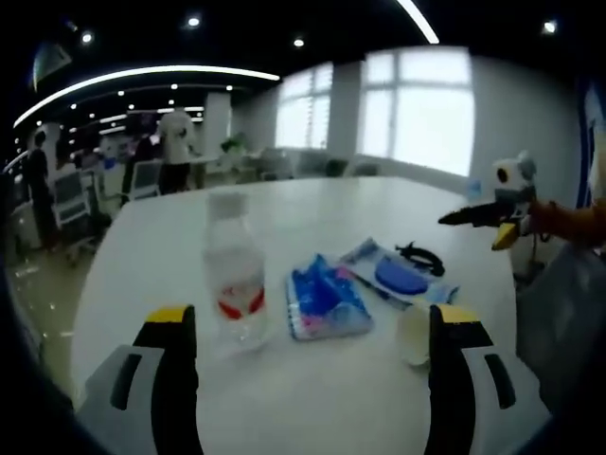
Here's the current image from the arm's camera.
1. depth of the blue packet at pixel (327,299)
24.5 centimeters
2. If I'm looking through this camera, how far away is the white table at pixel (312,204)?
73.7 centimeters
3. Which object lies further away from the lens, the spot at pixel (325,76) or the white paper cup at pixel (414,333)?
The spot at pixel (325,76)
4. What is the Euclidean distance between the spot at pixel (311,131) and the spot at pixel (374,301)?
370.5 centimeters
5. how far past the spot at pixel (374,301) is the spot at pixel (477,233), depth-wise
31.0 centimeters
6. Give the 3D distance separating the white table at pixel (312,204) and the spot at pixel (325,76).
342.2 centimeters
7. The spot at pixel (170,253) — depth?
34.2 centimeters
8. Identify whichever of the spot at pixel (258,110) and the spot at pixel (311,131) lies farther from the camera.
The spot at pixel (258,110)
